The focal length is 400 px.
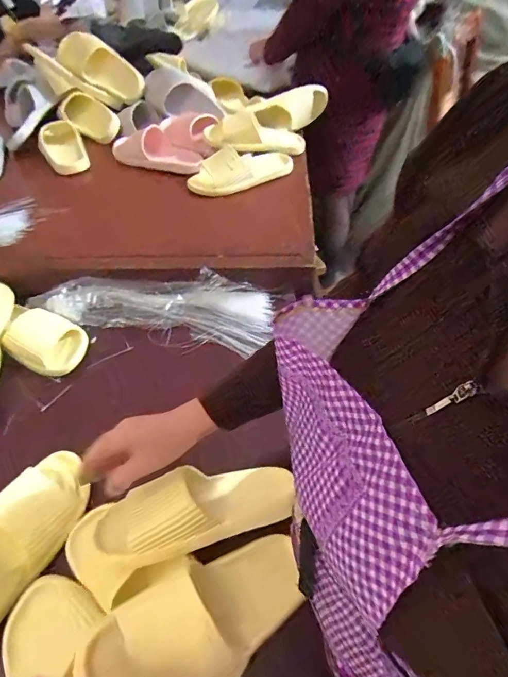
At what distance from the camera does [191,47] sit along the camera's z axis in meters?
1.53

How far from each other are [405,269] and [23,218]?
0.86m

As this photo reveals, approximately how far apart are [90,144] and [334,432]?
42.18 inches

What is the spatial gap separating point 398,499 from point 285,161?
35.37 inches

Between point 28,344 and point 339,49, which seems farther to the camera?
point 339,49

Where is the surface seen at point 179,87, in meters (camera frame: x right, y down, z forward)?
(-0.201, -0.677, 1.075)

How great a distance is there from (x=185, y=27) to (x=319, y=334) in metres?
1.72

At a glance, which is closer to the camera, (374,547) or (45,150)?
(374,547)

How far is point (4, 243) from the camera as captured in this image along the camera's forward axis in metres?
0.81

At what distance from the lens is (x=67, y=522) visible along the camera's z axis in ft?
1.68

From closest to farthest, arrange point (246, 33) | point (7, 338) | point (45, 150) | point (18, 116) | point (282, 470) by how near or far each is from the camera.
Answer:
point (282, 470) → point (7, 338) → point (45, 150) → point (18, 116) → point (246, 33)

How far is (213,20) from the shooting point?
162.8cm

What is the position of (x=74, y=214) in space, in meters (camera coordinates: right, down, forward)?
(-0.397, -0.275, 0.884)

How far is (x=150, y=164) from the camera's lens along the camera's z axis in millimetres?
973

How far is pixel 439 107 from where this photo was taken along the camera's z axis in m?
1.47

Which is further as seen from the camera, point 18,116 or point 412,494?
point 18,116

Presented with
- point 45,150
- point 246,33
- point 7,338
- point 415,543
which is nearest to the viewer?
point 415,543

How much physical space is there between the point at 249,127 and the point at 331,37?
19.62 inches

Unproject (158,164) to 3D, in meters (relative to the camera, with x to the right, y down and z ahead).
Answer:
(-0.234, -0.426, 0.975)

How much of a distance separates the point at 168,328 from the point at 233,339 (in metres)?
0.12

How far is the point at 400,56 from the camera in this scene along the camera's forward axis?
1284 mm

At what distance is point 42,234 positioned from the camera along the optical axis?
33.08 inches

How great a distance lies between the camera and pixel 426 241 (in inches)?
8.90
